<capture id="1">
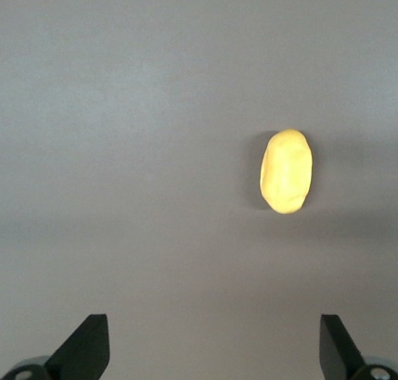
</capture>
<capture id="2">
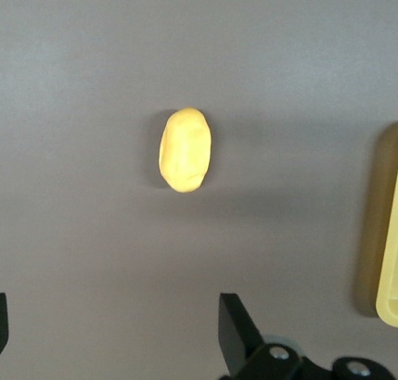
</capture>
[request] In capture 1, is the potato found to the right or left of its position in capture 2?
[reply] right
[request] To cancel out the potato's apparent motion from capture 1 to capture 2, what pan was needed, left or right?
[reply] left
